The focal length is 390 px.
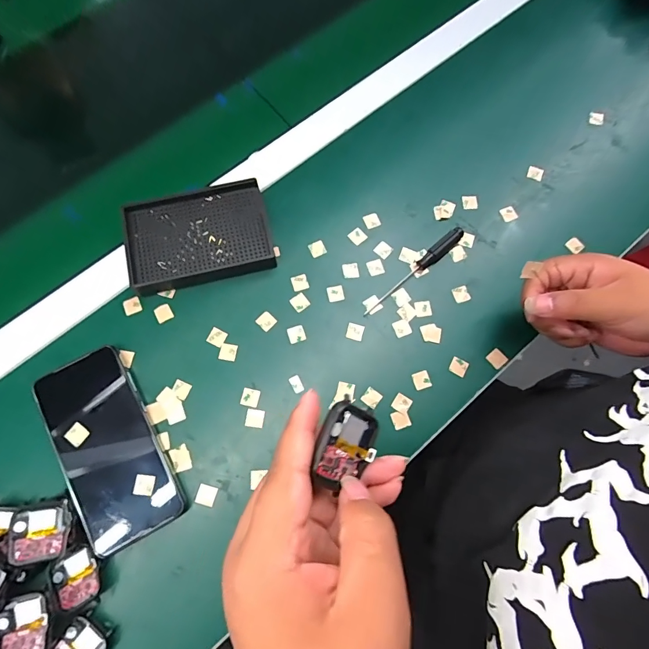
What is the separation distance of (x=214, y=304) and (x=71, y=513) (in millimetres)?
209

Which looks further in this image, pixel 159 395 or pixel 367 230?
pixel 367 230

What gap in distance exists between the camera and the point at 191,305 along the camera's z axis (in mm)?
380

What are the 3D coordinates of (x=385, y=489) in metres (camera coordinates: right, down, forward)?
(0.033, 0.090, 0.212)

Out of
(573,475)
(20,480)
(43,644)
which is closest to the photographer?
(573,475)

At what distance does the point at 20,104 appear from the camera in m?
0.85

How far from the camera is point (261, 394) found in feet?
1.18

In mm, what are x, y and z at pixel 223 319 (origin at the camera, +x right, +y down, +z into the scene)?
(-98, -5, 375)

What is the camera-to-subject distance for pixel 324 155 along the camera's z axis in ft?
1.42

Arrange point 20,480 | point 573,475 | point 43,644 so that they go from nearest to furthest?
point 573,475, point 43,644, point 20,480

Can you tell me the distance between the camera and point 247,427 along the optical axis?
0.35m

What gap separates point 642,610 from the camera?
0.16 m

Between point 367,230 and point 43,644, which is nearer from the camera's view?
point 43,644

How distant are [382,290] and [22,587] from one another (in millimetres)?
380

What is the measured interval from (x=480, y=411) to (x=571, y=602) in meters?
0.22

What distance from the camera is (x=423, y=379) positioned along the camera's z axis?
1.200ft

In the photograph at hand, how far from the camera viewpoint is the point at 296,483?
0.17m

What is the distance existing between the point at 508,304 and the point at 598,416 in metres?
0.14

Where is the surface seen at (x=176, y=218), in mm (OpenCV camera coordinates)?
(-148, -106, 390)

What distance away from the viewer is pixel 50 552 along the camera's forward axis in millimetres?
297

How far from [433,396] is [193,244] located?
0.27 metres

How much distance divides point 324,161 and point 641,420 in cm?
36.3

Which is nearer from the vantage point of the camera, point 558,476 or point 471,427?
point 558,476
